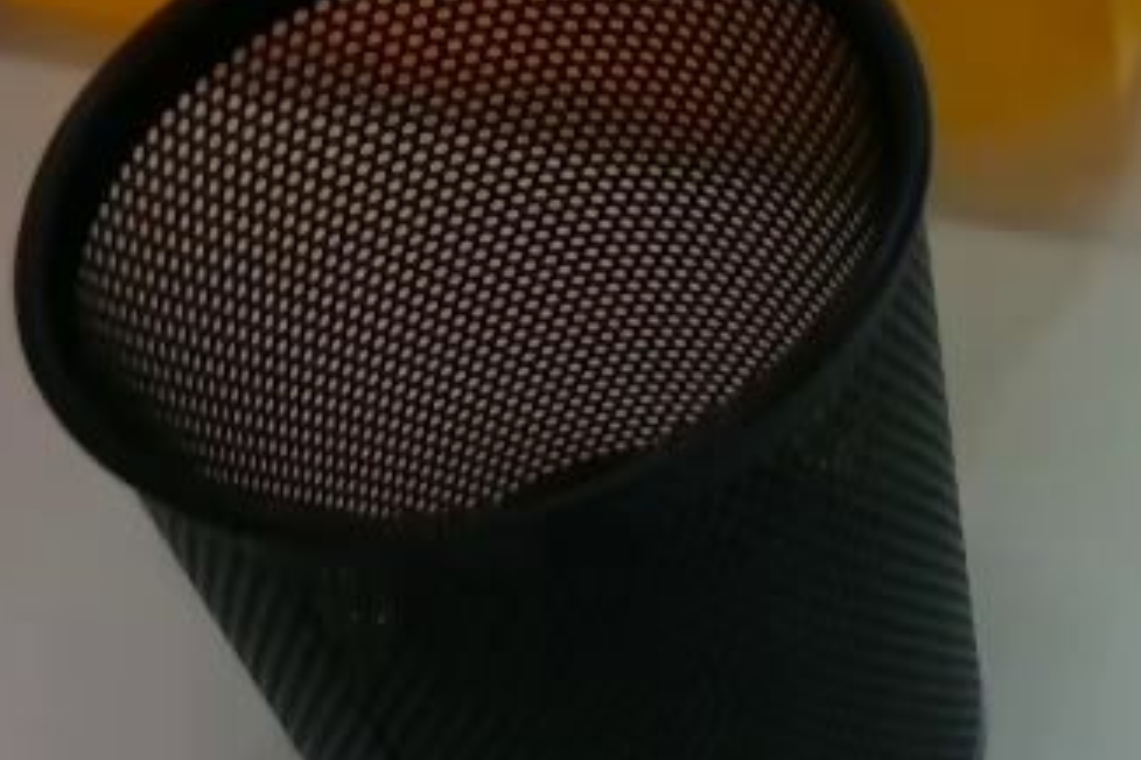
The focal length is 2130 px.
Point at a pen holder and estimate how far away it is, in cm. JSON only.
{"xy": [561, 576], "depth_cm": 17.4}
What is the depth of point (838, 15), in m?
0.201
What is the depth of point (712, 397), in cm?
27.5
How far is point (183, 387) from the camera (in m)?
0.218
